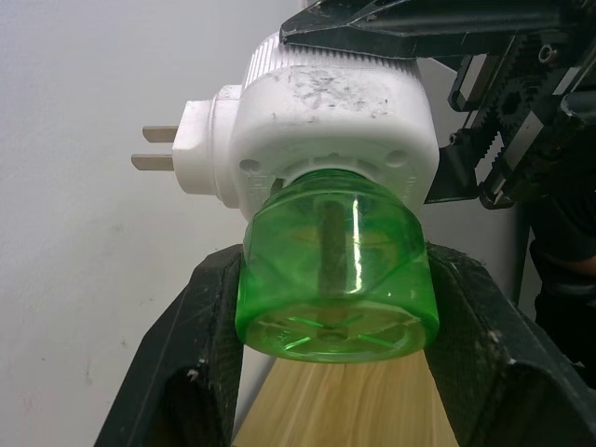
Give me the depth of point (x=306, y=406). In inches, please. About 16.5 in
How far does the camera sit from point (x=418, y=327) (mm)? About 70 mm
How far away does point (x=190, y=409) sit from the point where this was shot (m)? About 0.061 m
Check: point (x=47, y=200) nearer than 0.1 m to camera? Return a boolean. False
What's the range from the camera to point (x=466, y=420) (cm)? About 6.6 cm
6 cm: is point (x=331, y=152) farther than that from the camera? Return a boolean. True
